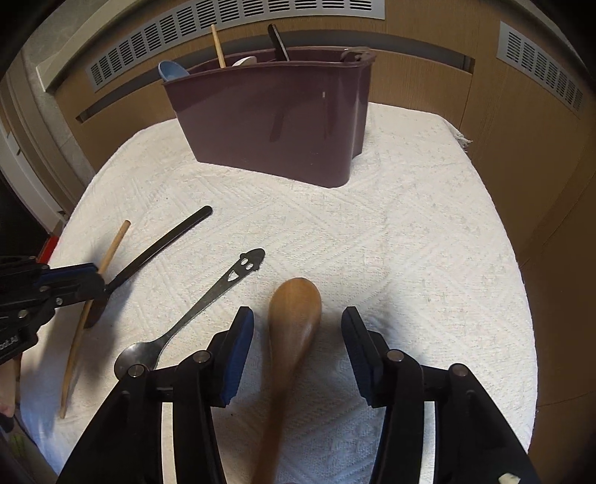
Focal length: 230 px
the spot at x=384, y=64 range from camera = 9 inches.
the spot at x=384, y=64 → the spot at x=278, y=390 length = 16 inches.
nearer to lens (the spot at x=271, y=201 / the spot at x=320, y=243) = The spot at x=320, y=243.
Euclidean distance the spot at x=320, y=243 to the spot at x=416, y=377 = 4 inches.
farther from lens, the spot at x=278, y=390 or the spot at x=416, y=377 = The spot at x=278, y=390.
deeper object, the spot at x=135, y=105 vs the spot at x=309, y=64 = The spot at x=135, y=105.
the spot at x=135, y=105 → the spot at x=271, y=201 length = 17 inches.
